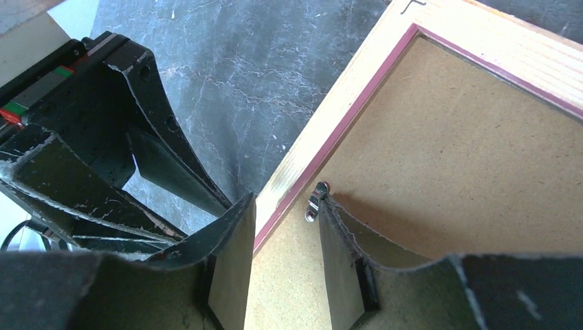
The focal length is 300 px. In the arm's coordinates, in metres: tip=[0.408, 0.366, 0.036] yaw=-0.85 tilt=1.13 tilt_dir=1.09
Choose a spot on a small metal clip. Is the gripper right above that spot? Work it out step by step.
Small metal clip: pixel (310, 216)
Going straight down, the gripper lands at: (307, 199)
Error right in the image ≈ 0.002 m
Error up in the image ≈ -0.010 m
Image right, in the arm's axes = (cos(yaw), sin(yaw)) = (cos(-0.85), sin(-0.85)) = (0.660, -0.751)
Image up, in the arm's axes = (-sin(yaw), cos(yaw)) = (0.751, 0.660)
Move = error right × image right + error up × image up = 0.002 × (0.660, -0.751) + (-0.010) × (0.751, 0.660) = (-0.006, -0.008) m
New position = tip + move = (0.408, 0.366) + (-0.006, -0.008) = (0.402, 0.358) m
Distance to move = √((-0.006)² + (-0.008)²) = 0.010 m
Lined up (within 0.02 m)? 0.010 < 0.02, so yes
